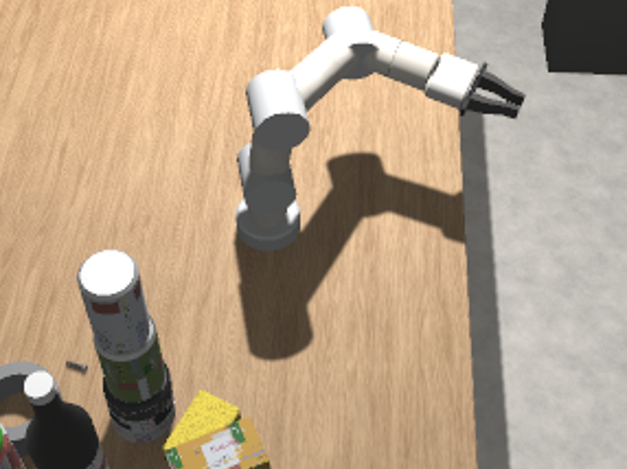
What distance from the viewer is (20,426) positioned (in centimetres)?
127.8

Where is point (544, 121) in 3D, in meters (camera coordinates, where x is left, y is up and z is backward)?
(-0.682, 0.333, -2.886)

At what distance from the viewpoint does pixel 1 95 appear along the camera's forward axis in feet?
5.563

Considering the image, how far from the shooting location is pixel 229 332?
4.654 ft

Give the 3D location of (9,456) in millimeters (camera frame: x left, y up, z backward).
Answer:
(363, -265, -1199)

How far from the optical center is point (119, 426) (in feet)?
4.250

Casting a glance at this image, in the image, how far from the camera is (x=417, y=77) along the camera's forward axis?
4.658ft

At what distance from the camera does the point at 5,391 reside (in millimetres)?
1342

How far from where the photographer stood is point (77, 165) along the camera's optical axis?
5.256ft

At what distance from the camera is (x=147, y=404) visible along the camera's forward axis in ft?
4.052

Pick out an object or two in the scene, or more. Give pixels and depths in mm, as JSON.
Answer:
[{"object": "bottle", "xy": [66, 452], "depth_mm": 1096}]
